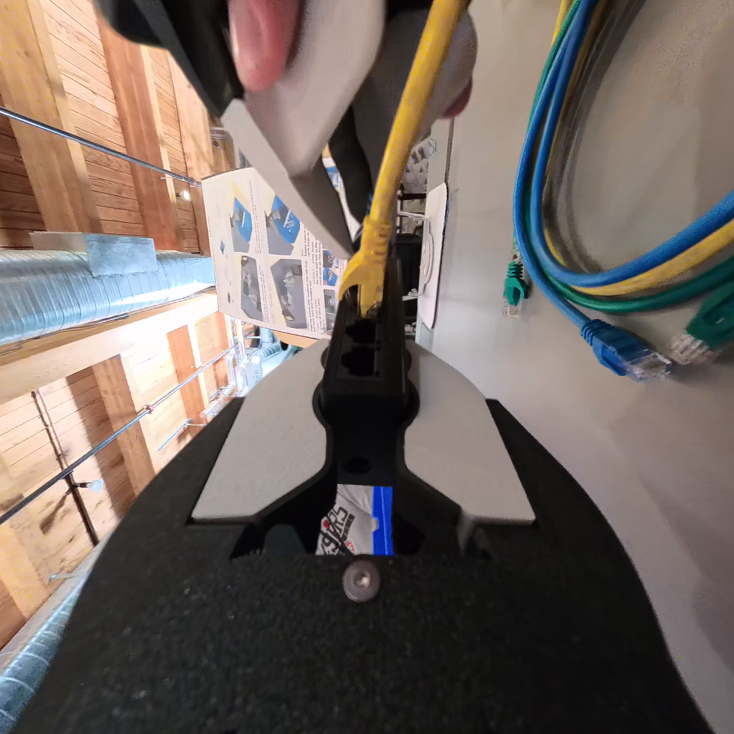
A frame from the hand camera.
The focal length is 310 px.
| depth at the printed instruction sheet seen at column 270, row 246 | 55.8 cm |
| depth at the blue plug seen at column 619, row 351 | 12.7 cm |
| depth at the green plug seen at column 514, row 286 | 22.3 cm |
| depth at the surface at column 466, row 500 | 6.5 cm |
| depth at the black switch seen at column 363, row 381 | 8.5 cm |
